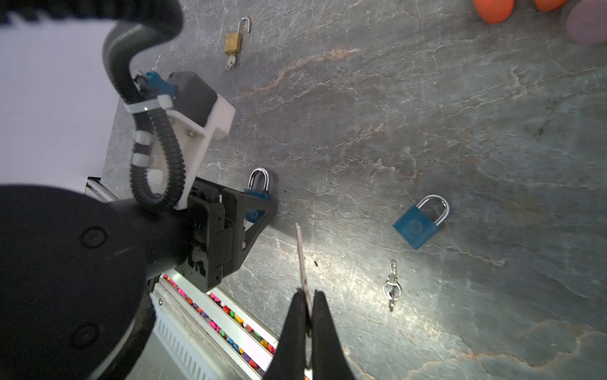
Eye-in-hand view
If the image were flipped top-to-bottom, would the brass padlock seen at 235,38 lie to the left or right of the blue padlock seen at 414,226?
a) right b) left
b
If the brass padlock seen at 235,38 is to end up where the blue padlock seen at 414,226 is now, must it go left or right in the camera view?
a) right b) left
a
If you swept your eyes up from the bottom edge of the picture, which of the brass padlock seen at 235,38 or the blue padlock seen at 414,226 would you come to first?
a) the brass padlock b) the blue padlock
b
